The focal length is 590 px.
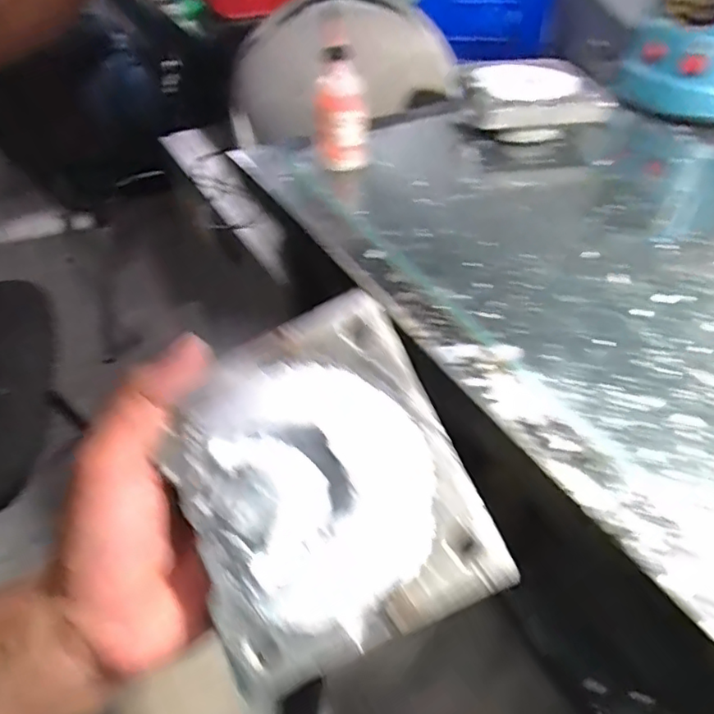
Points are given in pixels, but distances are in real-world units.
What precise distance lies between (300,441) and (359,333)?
0.173 ft

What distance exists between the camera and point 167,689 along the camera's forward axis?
43.5 centimetres

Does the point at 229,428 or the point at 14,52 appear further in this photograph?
the point at 14,52

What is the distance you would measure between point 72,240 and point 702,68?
1592 millimetres

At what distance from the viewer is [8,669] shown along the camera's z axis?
9.20 inches

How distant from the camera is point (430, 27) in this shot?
714 mm

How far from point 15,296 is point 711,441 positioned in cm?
105.6

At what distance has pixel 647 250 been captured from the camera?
42.3cm

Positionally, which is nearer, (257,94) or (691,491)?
(691,491)

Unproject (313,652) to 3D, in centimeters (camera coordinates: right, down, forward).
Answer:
(-1.7, 11.3, 22.4)

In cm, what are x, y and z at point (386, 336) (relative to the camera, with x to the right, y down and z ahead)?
(1.3, -0.9, 25.5)

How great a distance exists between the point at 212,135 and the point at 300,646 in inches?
39.65

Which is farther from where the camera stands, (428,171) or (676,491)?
(428,171)

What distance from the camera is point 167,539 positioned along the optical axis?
0.249 metres

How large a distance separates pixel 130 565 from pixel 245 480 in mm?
58

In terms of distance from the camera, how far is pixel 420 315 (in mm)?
382

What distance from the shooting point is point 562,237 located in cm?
43.9

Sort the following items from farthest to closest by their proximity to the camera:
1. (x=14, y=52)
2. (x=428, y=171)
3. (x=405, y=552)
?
(x=14, y=52), (x=428, y=171), (x=405, y=552)

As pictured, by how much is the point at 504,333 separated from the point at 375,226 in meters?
0.149

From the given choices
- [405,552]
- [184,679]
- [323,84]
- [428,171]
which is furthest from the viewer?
[428,171]

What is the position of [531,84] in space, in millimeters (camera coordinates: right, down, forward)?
(177, -277, 598)

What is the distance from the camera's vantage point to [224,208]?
85.1 centimetres

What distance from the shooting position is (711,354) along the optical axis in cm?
34.6
